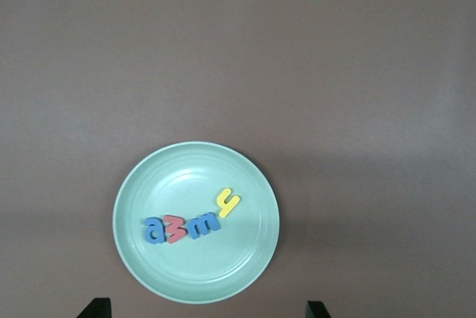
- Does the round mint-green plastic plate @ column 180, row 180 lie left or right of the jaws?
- Left
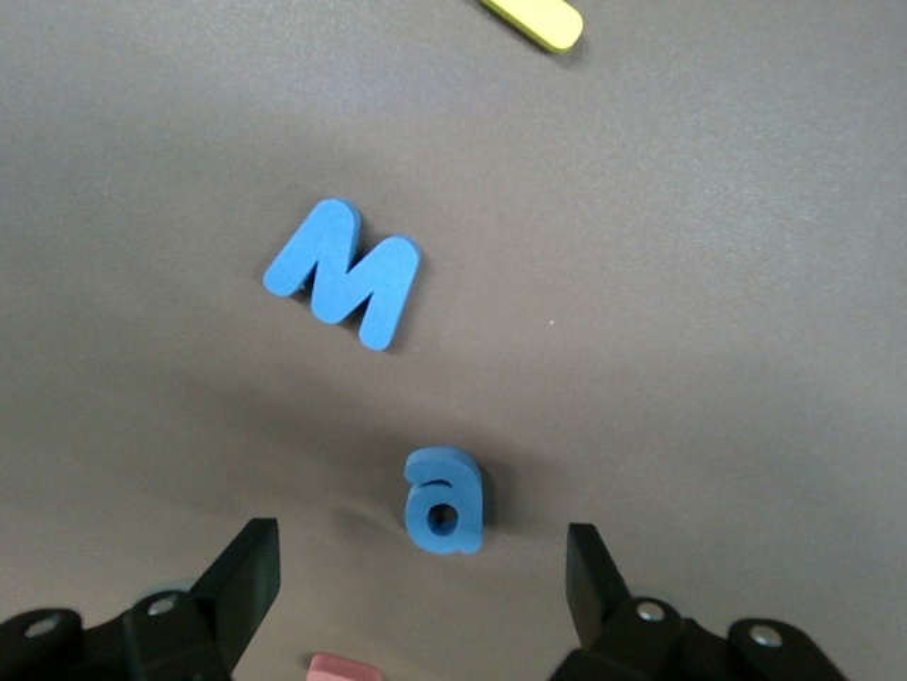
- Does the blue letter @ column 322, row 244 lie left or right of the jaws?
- Left
